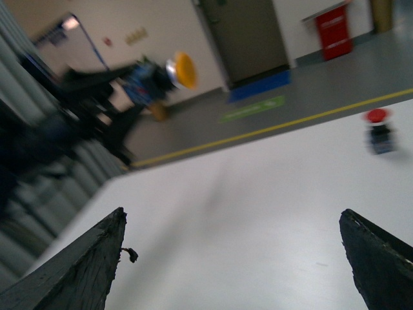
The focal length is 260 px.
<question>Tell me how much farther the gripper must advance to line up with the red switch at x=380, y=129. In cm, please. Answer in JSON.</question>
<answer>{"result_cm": 32.3}</answer>
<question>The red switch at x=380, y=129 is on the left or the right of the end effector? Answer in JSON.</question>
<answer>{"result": "right"}</answer>
